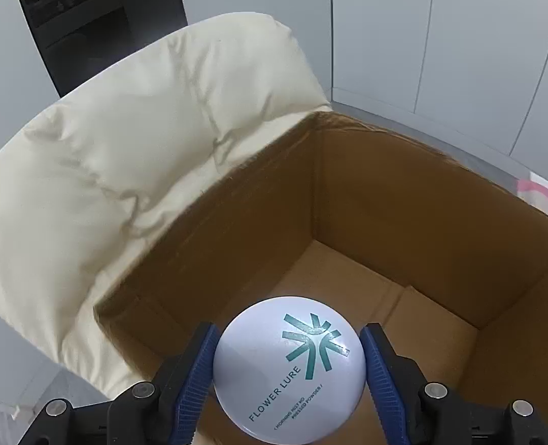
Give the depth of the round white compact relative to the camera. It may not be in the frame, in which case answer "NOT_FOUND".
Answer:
9.9 cm
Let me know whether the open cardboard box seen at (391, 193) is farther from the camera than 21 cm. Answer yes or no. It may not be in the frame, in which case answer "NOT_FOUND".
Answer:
yes
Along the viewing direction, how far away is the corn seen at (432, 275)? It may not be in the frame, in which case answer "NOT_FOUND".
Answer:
NOT_FOUND
